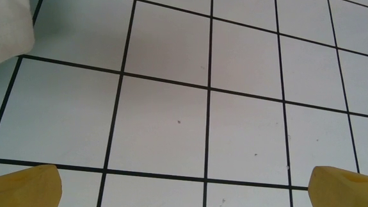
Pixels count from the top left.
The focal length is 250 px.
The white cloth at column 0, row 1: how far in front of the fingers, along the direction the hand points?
Approx. 9.8 cm

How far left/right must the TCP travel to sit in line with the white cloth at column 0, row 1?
11.8 cm to the left

